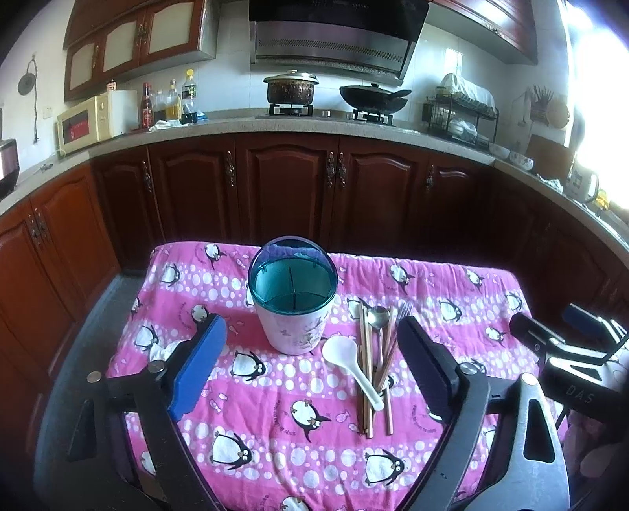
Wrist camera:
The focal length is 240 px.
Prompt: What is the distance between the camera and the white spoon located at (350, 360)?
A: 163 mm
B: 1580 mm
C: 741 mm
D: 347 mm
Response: D

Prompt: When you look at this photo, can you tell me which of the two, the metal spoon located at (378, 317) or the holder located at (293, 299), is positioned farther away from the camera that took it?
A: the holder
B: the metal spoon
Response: B

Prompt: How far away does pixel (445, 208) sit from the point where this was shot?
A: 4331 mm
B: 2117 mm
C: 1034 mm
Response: C

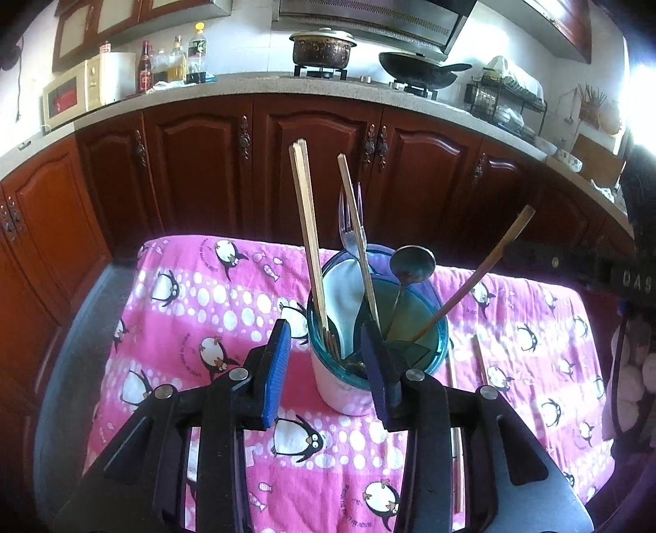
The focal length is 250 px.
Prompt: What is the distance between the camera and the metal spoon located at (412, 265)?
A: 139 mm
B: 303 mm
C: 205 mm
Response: C

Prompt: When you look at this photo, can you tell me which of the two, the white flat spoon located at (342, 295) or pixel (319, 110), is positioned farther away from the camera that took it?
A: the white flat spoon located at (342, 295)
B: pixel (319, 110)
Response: B

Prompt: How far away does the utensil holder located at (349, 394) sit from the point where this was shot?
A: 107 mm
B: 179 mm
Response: B

